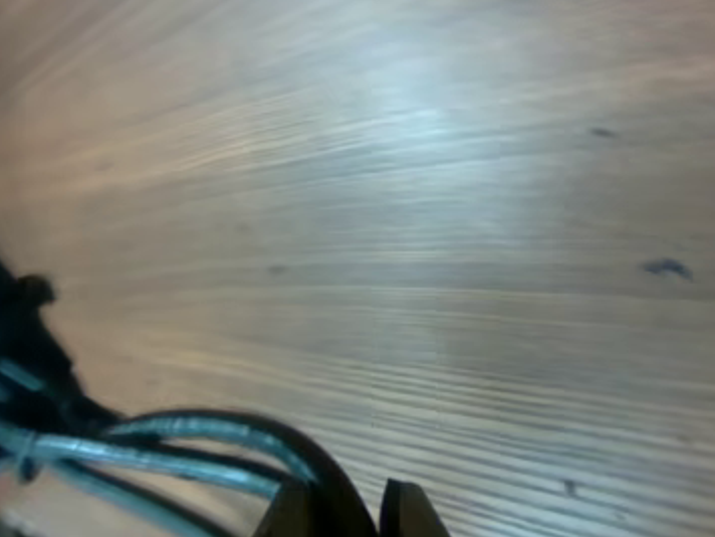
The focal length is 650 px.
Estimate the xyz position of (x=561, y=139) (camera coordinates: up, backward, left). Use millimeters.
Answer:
(57, -290, -91)

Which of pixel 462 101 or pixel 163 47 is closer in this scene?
pixel 462 101

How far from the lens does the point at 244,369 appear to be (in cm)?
47.2

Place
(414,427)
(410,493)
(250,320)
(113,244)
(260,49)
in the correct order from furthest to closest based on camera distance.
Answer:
1. (113,244)
2. (250,320)
3. (260,49)
4. (414,427)
5. (410,493)

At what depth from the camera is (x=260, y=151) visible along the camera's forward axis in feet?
1.390

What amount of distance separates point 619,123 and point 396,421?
0.206m

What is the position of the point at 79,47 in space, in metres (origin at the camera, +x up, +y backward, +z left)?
(0.188, -0.557, 0.237)

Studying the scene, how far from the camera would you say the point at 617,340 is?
0.287 m

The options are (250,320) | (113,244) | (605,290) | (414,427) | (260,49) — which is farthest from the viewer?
(113,244)

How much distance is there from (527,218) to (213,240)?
0.247 m

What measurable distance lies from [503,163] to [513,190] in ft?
0.044

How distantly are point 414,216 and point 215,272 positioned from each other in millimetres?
186

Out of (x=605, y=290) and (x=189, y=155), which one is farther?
(x=189, y=155)

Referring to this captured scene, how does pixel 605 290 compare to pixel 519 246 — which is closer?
pixel 605 290

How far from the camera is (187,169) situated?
481mm

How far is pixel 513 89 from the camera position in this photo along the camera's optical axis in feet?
0.989

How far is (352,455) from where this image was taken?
41.1cm

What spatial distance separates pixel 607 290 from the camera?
28.6 centimetres

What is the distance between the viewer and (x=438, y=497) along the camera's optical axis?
14.57 inches

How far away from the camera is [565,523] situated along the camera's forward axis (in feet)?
1.043

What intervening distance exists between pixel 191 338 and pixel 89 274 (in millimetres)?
163

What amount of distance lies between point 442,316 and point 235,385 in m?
0.201

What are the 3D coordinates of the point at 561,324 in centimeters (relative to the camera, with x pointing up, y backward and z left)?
(-2.6, -30.3, -9.6)
